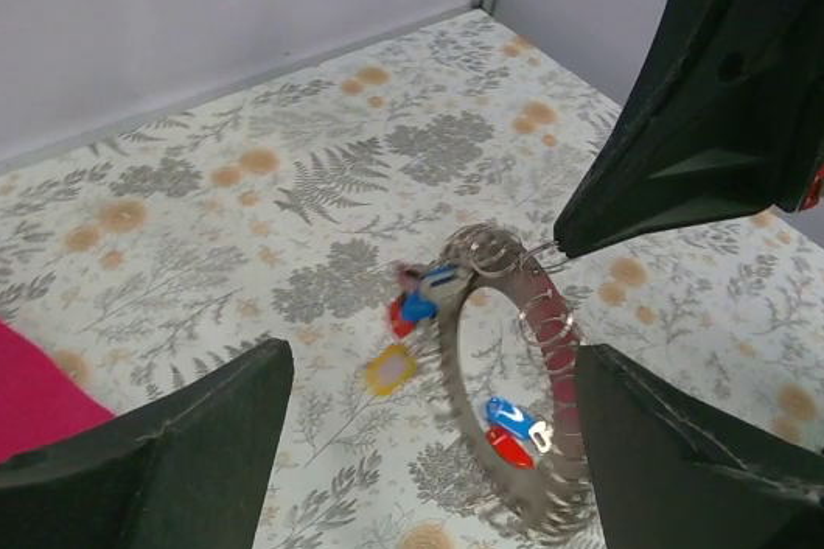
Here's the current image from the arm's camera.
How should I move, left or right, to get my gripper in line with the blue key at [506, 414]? right
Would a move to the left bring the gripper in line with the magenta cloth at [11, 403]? yep
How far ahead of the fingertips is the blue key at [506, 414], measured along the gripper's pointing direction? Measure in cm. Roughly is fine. 16
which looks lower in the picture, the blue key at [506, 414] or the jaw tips the blue key at [506, 414]
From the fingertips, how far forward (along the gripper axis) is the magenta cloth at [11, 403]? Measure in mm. 124
